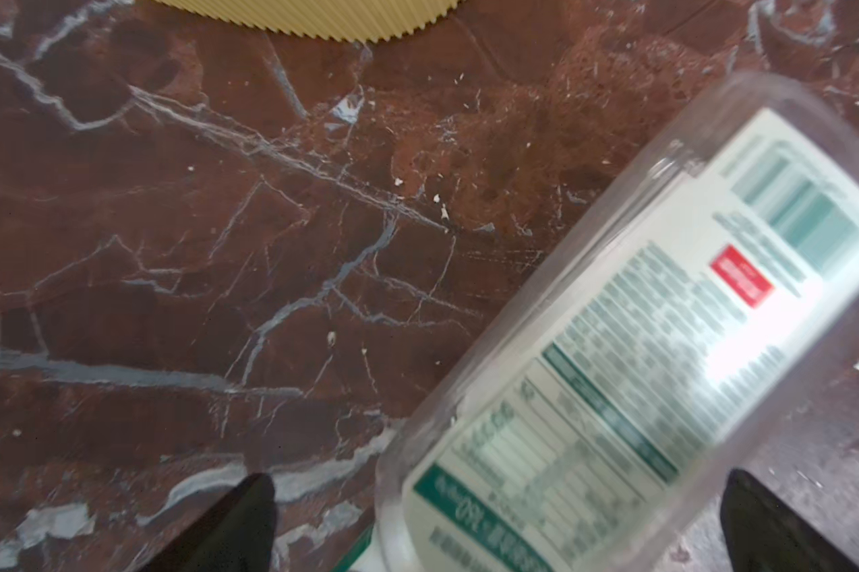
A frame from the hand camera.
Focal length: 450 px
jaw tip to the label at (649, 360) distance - 0.04 m
